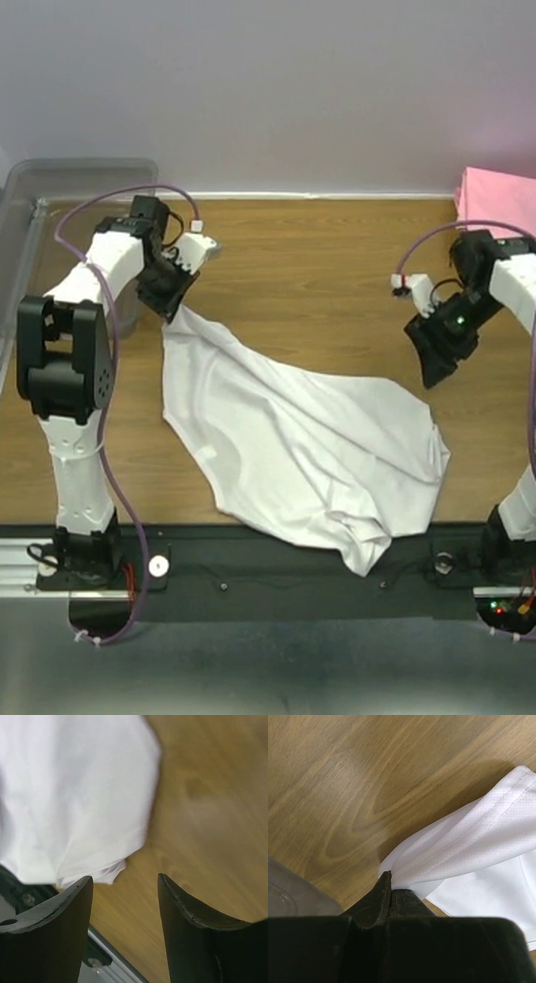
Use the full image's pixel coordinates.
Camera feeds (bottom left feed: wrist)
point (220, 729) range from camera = 15.9 centimetres
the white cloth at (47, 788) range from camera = 23.5 centimetres
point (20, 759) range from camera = 23.0 centimetres
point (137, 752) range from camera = 18.6 centimetres
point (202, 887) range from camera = 24.3 centimetres
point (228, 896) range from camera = 23.8 centimetres
